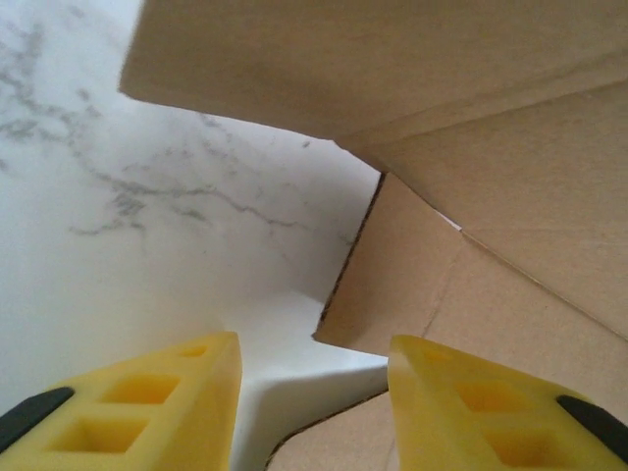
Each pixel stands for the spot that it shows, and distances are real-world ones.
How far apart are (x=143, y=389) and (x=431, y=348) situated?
58 mm

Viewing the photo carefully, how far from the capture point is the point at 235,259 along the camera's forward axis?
0.312 feet

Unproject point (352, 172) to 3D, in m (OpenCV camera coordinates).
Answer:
(0.011, -0.017, 0.109)

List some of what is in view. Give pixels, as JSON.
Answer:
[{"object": "cardboard", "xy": [510, 196]}]

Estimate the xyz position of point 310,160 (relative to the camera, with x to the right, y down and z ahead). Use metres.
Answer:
(-0.001, -0.019, 0.102)

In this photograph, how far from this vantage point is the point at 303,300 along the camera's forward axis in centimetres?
10.6

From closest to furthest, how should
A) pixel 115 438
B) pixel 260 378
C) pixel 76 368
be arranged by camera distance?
pixel 115 438
pixel 76 368
pixel 260 378

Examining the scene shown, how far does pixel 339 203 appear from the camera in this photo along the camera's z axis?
108 millimetres

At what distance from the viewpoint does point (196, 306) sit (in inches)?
3.60

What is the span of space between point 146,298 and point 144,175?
0.028 meters

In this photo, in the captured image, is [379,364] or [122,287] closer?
[122,287]

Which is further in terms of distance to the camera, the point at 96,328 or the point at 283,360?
the point at 283,360

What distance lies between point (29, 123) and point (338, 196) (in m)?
0.071

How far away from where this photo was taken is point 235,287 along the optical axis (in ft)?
0.314

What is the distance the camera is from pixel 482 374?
0.233 ft

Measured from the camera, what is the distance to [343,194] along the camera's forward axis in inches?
4.25

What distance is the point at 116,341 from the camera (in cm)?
8.4

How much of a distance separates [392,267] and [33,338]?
90 millimetres
